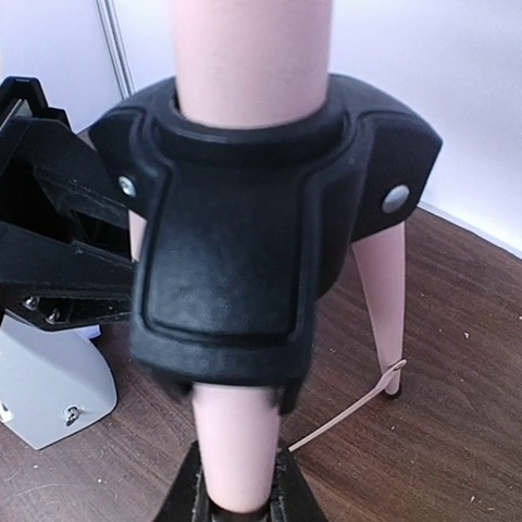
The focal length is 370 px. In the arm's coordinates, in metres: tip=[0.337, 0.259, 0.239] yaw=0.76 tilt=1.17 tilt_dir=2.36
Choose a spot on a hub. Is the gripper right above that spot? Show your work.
Hub: at (251, 239)
Going straight down, the gripper lands at: (240, 456)
Offset right in the picture ≈ 0.008 m
Offset up in the picture ≈ 0.005 m
Picture right, in the arm's axes = (cos(yaw), sin(yaw)) = (cos(0.76), sin(0.76)) = (0.725, 0.689)
Picture up, in the arm's axes = (-sin(yaw), cos(yaw)) = (-0.689, 0.725)
Move = offset right · picture right + offset up · picture up = 0.008 · (0.725, 0.689) + 0.005 · (-0.689, 0.725) = (0.002, 0.009) m
New position = tip + move = (0.337, 0.259) + (0.002, 0.009) = (0.339, 0.268) m
Distance to move = √(0.002² + 0.009²) = 0.009 m
Lined up (within 0.02 m)? 0.009 < 0.02, so yes
